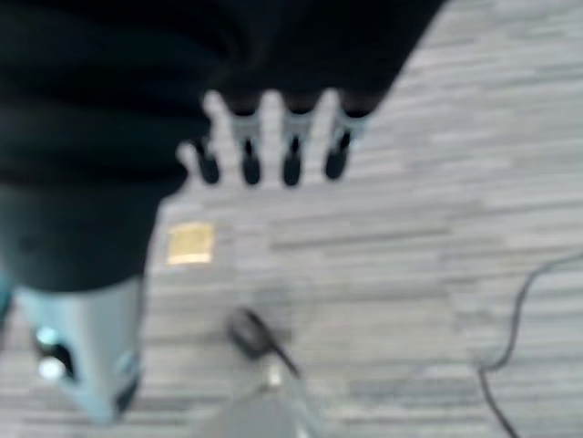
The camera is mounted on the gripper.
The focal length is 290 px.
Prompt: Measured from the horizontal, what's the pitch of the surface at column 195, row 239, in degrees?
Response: 1

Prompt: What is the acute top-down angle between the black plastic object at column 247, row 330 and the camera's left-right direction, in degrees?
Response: 42

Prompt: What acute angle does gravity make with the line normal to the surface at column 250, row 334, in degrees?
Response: 2

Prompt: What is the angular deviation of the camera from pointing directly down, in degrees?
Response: 27

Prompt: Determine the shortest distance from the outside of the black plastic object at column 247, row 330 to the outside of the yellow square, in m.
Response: 0.121

